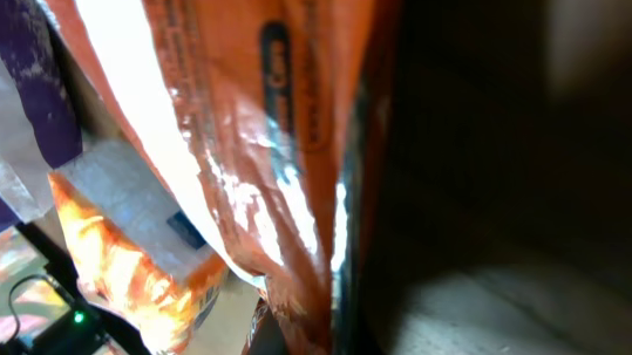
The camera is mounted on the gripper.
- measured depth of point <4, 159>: 11.5 centimetres
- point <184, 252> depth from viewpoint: 9.5 centimetres
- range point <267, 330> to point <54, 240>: 54.4 centimetres
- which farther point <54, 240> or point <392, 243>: point <54, 240>
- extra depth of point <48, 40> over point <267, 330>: 4.2 centimetres
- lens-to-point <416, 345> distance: 9.3 centimetres
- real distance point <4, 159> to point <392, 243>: 12.1 centimetres
